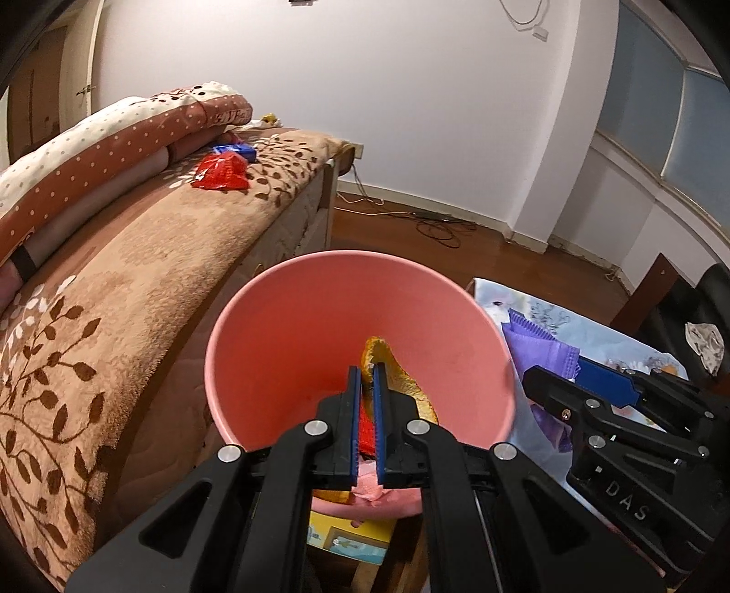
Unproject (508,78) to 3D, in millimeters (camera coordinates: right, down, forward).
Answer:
(776, -1205, 1011)

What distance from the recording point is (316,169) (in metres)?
0.586

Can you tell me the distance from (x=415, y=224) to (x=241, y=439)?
4.846ft

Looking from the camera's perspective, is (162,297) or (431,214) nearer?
(162,297)

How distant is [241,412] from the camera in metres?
0.179

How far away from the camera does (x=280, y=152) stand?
0.543 m

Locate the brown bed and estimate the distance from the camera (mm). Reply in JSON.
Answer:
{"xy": [137, 256], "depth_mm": 237}

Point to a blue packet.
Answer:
(235, 149)

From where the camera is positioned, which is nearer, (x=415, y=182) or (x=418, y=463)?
(x=418, y=463)

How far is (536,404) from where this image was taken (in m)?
0.127

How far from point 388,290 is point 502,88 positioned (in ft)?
5.129

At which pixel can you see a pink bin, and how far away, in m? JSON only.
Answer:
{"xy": [292, 319], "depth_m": 0.263}

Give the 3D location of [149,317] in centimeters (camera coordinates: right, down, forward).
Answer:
(-19.7, 1.5, 20.1)

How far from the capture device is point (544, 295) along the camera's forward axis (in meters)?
1.282

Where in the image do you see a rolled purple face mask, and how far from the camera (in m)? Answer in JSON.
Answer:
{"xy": [539, 347], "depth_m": 0.134}

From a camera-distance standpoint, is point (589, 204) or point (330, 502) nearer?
point (330, 502)

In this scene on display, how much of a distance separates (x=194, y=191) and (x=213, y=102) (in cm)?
26.9

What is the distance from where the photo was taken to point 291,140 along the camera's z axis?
620mm

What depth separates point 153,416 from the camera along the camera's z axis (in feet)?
0.621

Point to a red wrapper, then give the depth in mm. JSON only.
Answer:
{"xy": [221, 171], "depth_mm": 364}

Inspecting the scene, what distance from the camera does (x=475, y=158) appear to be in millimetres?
1388

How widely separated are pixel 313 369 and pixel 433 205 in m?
1.518
